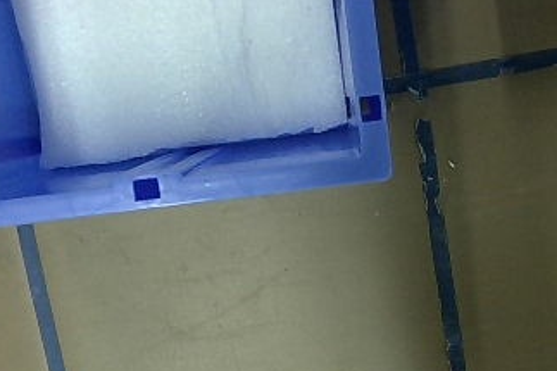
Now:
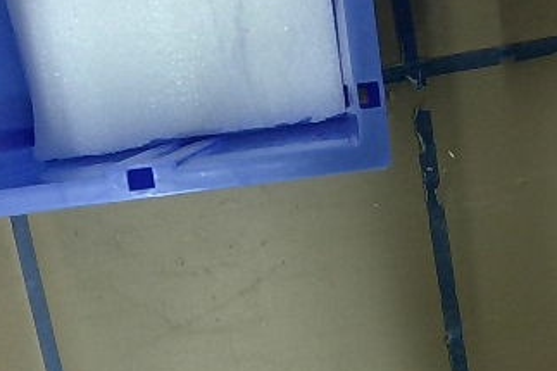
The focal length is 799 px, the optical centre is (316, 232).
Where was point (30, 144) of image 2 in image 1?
[36, 152]
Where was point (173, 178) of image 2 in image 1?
[178, 189]
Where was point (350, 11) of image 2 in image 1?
[353, 26]
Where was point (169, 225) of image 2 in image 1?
[173, 232]
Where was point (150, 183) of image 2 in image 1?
[156, 194]
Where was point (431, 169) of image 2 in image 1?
[432, 179]
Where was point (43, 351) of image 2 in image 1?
[48, 356]
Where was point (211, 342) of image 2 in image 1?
[213, 348]
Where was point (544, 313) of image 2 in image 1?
[542, 321]
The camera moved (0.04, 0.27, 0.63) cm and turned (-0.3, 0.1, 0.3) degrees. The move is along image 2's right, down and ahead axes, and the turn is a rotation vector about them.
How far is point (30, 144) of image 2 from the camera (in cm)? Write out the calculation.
Match in image 1: (36, 152)
Lens distortion: small
With the camera's turn undone = (36, 152) rotated by (0.3, -0.1, -0.3) degrees = (34, 149)
Shift in y = 149 - 144 = 5 px, too small to triangulate
Depth: about 43.1 cm
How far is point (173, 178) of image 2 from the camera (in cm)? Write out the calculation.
Match in image 1: (178, 189)
Lens distortion: small
With the camera's turn undone = (178, 189) rotated by (0.3, -0.1, -0.3) degrees = (176, 186)
Shift in y = 186 - 178 = 8 px, too small to triangulate
Depth: about 31.9 cm
